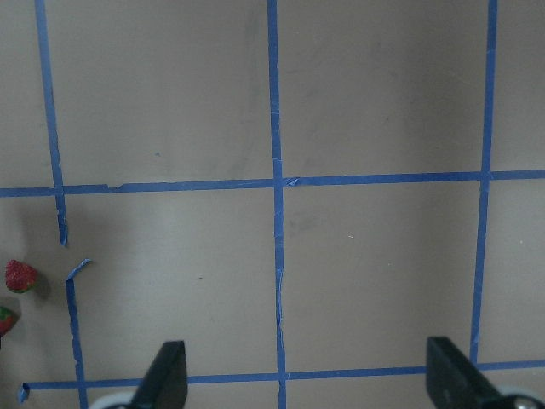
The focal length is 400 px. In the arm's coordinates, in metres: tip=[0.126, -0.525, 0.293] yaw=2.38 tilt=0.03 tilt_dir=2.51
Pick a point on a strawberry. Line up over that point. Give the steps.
Strawberry: pixel (21, 276)
Where the gripper would land: (278, 231)
Gap right in the picture ≈ -0.279 m
Gap up in the picture ≈ -0.038 m
Picture right, in the arm's axes = (cos(yaw), sin(yaw)) = (cos(2.38), sin(2.38)) = (-0.724, 0.690)
Picture up, in the arm's axes = (-sin(yaw), cos(yaw)) = (-0.690, -0.724)
Move = gap right · picture right + gap up · picture up = -0.279 · (-0.724, 0.690) + (-0.038) · (-0.690, -0.724) = (0.228, -0.165) m
Target = tip + move = (0.126, -0.525) + (0.228, -0.165) = (0.354, -0.690) m
Distance to move = √(0.228² + (-0.165)²) = 0.281 m
Already lined up (within 0.02 m)? 0.281 ≥ 0.02, so no
